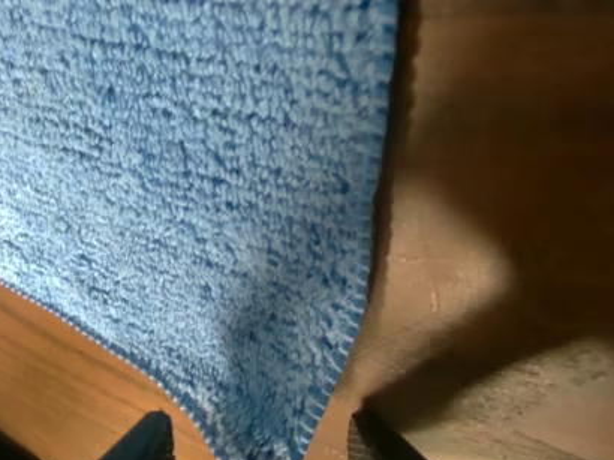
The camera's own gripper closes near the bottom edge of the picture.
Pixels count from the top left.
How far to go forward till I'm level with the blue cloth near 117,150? 1.5 cm
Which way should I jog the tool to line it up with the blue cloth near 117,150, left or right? left
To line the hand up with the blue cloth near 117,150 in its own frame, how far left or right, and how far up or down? left: 2.5 cm, up: 5.4 cm
